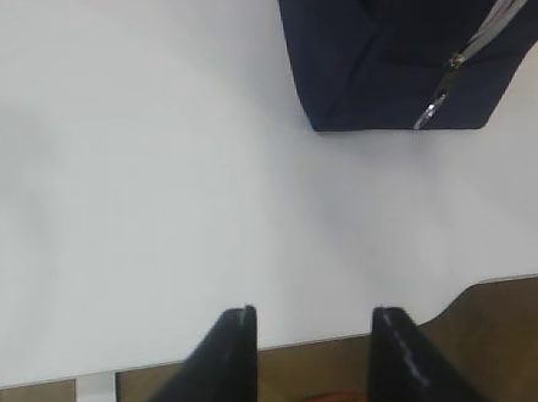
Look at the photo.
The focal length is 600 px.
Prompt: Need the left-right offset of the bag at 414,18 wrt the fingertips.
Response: Right: 0.06m

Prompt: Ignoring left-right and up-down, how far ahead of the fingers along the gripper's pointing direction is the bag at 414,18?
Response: 0.24m

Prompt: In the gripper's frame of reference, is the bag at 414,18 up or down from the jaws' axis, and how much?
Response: Up: 0.04m

